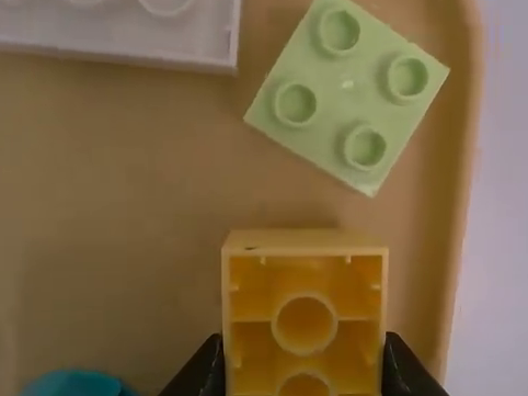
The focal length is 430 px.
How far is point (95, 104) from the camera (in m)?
0.10
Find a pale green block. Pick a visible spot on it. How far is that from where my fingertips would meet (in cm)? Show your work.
Where the fingertips would meet: at (296, 360), depth: about 9.5 cm
Pale green block: at (348, 90), depth: about 8.8 cm
Forward = object depth - fingertip depth = 8.8 - 9.5 = -0.7 cm
Right of the fingertips: about 1.1 cm
Down from the fingertips: about -5.8 cm
Distance = sqrt(forward^2 + right^2 + down^2) = sqrt((-0.7)^2 + 1.1^2 + (-5.8)^2) = 5.9 cm
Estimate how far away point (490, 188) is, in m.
0.11
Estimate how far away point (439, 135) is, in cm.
10.7
